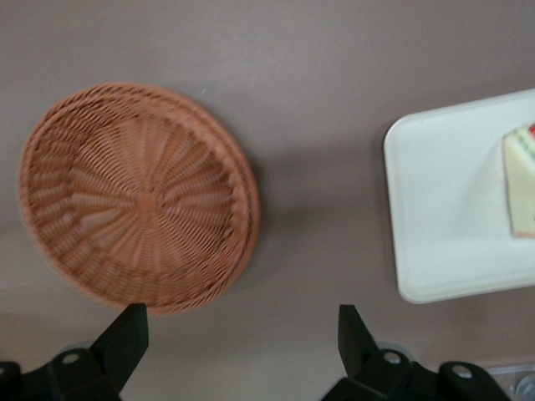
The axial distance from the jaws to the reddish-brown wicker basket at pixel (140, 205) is 0.28 metres.
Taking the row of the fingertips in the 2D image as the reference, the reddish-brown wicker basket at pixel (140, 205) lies above it.
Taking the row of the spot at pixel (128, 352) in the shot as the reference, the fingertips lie above it.
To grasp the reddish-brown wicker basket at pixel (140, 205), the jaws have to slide left.
